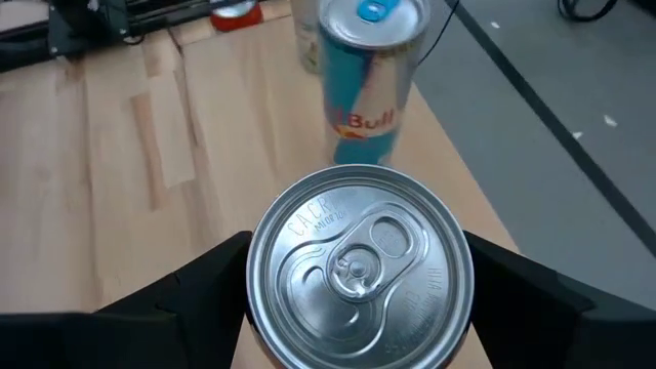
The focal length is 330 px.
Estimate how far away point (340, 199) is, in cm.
8.8
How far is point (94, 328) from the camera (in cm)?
4.0
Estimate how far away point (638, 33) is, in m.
1.699
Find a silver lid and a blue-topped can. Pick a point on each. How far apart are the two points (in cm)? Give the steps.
Silver lid: pixel (361, 271), depth ~ 7.9 cm
Blue-topped can: pixel (372, 30), depth ~ 14.9 cm
Difference across the image ~ 9.1 cm
Depth difference = 14.9 - 7.9 = 7.0 cm
Straight-line distance = sqrt(difference across the image**2 + depth difference**2) = sqrt(9.1**2 + 7.0**2) = 11.5 cm
